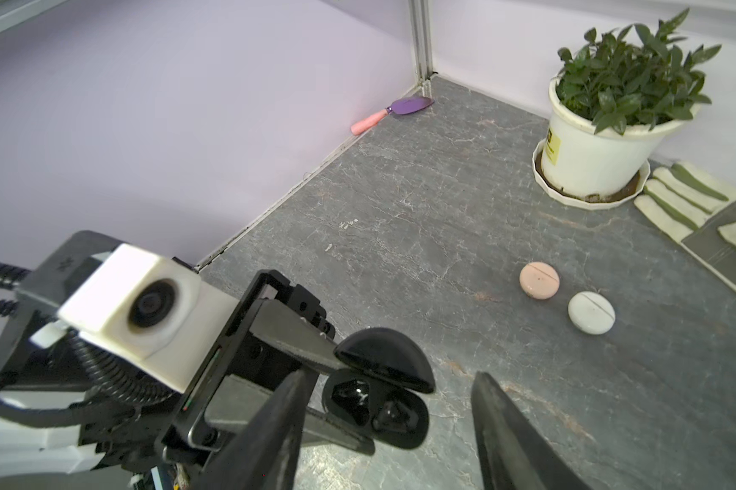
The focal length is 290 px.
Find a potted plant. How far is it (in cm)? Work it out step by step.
Location: (627, 94)
Endpoints: (575, 54), (662, 139)
Span in pixels = sqrt((662 - 575)^2 + (139 - 54)^2) = 122 px
Actual span: about 14.2 cm
Distance from the camera = focal length * actual span / span in pixels = 290 * 14.2 / 122 = 33.8 cm
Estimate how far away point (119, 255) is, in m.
0.109
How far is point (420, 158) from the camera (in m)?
0.587
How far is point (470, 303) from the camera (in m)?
0.415
